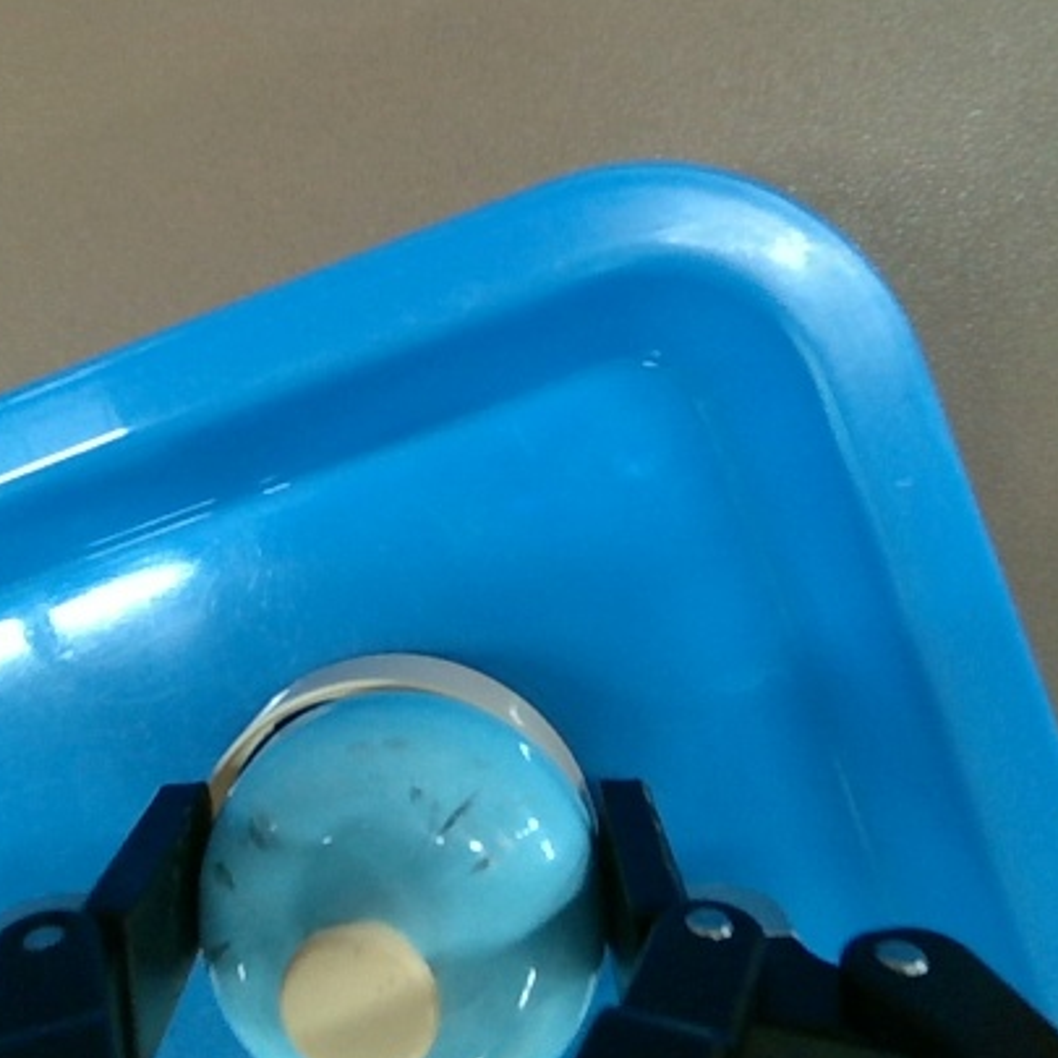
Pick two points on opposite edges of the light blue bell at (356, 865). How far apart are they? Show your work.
True span ≈ 5.3 cm
Opposite edges: (202, 865), (596, 865)
Span in pixels = 596 − 202 = 394 px
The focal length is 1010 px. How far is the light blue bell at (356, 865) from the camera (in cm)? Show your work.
Depth = focal length × true span ÷ span in pixels = 1010 × 5.3 ÷ 394 = 13.6 cm
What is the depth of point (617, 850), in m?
0.132
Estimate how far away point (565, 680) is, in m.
0.161
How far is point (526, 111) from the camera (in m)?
0.162
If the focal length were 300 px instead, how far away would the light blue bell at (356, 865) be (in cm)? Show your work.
Depth = focal length × true span ÷ span in pixels = 300 × 5.3 ÷ 394 = 4.0 cm
